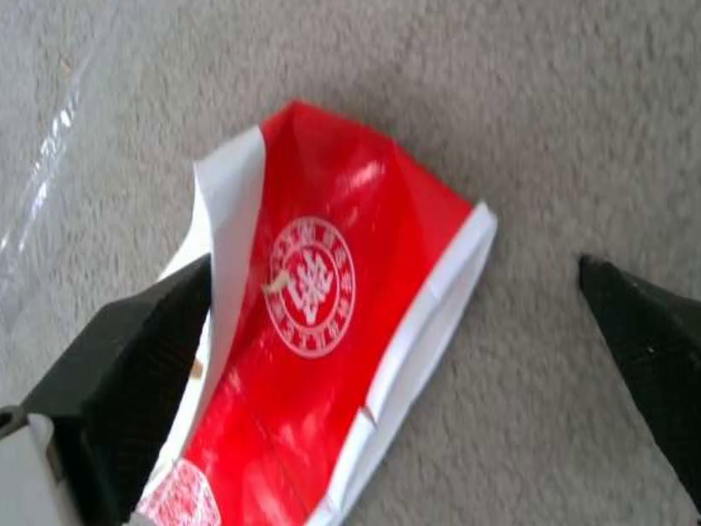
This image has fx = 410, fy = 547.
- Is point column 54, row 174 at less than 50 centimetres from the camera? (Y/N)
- Y
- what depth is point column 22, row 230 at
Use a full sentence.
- From the viewpoint of this photo, point column 22, row 230 is 21.1 centimetres away.
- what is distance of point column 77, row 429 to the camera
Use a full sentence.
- In camera coordinates, point column 77, row 429 has a depth of 7.1 centimetres.
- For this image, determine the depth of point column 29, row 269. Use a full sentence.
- From where the picture was taken, point column 29, row 269 is about 21.2 centimetres away.
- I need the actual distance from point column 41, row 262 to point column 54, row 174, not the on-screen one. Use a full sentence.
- The distance separating point column 41, row 262 and point column 54, row 174 is roughly 3.4 centimetres.
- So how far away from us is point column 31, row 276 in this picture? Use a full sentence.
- The distance from the camera to point column 31, row 276 is 21.2 centimetres.
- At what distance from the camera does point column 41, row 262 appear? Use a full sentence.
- Point column 41, row 262 sits 20.9 centimetres from the camera.
